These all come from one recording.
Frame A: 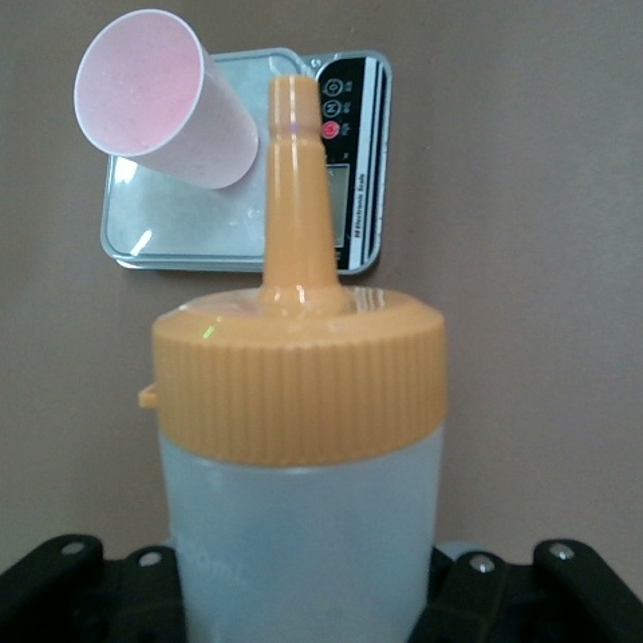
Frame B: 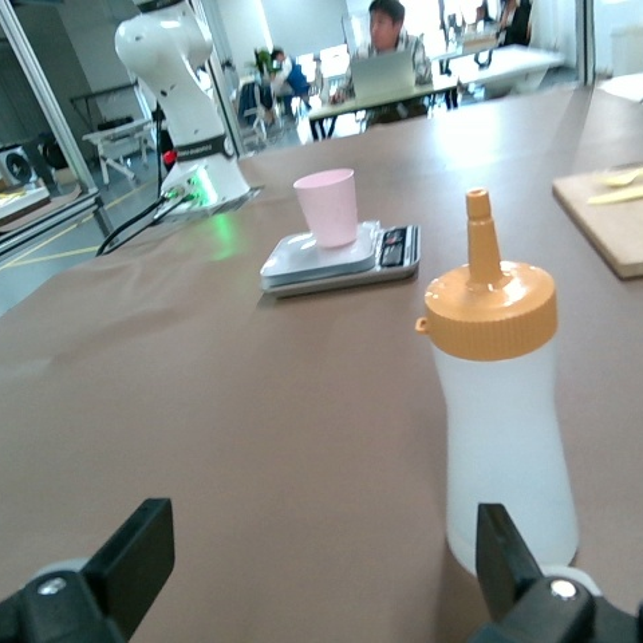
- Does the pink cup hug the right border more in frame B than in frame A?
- yes
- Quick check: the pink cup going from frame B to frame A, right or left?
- left
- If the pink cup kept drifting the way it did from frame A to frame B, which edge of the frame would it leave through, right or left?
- right
